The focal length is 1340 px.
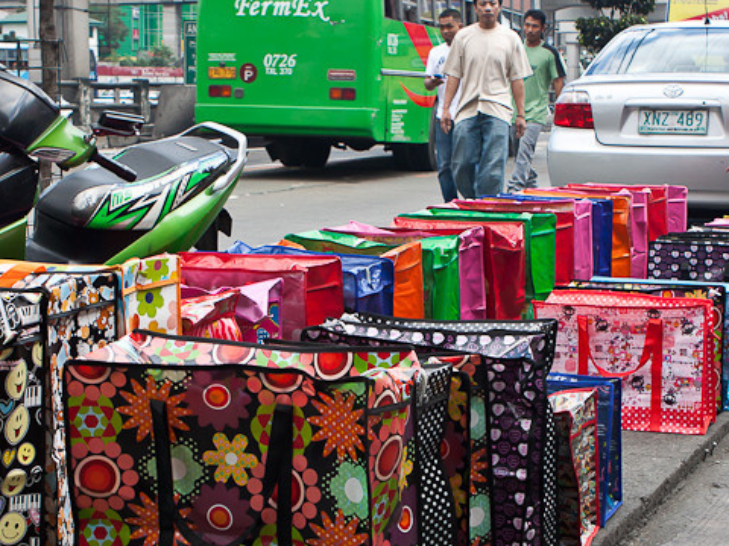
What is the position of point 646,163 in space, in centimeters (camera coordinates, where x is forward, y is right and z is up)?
(954, 200, 78)

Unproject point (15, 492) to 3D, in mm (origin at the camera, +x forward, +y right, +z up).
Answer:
(2980, -777, -489)

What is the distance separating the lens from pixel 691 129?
9.40 metres

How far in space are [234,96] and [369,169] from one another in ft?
9.39

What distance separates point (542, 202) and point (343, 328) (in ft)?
11.1

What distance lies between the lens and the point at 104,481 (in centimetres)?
271

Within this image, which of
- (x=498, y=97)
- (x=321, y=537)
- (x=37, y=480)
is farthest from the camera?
(x=498, y=97)

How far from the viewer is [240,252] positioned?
180 inches

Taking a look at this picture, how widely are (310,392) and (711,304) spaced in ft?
8.97

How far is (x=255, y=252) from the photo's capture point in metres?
4.63

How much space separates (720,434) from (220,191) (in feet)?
6.96

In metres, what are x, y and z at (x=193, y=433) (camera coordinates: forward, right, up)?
(2.63, -0.34, -0.32)

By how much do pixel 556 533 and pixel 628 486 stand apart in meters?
0.77

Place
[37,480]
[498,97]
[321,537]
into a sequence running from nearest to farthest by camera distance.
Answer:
[321,537] < [37,480] < [498,97]

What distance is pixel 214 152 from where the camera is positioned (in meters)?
5.16

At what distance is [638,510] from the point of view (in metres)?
4.11

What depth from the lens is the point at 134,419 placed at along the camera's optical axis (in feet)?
8.77

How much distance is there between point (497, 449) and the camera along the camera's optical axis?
3167 millimetres

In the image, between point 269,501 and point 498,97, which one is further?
point 498,97

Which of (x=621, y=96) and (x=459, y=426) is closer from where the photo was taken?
(x=459, y=426)

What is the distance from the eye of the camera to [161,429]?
264 cm

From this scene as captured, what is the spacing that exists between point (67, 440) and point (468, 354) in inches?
37.6

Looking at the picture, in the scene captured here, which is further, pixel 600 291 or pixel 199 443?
pixel 600 291
